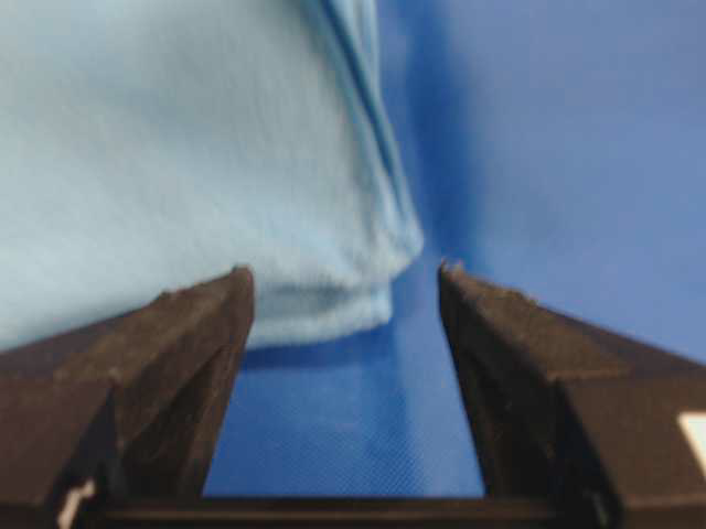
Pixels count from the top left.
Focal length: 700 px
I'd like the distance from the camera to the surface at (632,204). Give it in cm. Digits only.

23.1

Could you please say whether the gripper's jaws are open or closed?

The jaws are open, with a clear gap between their tips.

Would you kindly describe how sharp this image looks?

The image looks rather soft and blurry, with little fine detail.

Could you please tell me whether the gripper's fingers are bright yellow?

No, the gripper's fingers are dark brown or blackish rather than bright yellow.

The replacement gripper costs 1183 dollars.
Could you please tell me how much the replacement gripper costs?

1183 dollars

